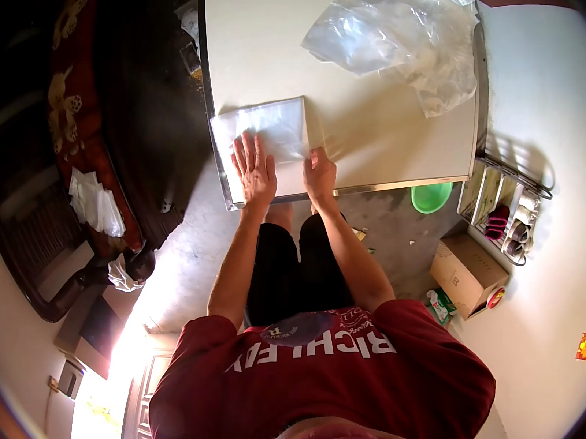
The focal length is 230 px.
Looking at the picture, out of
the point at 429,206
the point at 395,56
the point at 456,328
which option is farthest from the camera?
the point at 456,328

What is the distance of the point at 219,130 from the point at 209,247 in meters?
1.10

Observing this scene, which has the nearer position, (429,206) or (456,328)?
(429,206)

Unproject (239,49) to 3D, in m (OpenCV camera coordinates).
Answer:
(-0.123, -0.378, 0.384)

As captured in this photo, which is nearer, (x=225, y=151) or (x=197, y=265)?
(x=225, y=151)

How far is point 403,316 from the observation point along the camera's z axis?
27.8 cm

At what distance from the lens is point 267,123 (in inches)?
19.21

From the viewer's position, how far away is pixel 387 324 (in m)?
0.28

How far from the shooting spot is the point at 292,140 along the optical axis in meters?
0.49

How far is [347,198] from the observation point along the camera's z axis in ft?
3.97

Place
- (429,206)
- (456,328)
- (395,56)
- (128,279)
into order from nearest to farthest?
(395,56) < (128,279) < (429,206) < (456,328)

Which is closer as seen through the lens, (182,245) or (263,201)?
(263,201)

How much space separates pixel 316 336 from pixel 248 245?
23.7cm

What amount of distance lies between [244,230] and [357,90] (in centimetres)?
42.3

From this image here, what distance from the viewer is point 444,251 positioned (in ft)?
4.47

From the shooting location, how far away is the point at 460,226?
133.5 cm

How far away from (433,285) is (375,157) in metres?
1.65

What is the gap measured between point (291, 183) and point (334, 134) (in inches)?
6.45

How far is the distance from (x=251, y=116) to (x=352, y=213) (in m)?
0.96

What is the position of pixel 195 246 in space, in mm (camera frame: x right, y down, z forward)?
(-625, 175, 1342)

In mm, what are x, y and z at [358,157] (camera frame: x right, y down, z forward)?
(169, -162, 550)

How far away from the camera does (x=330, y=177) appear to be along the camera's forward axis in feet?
1.52

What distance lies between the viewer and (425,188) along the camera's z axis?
3.919ft
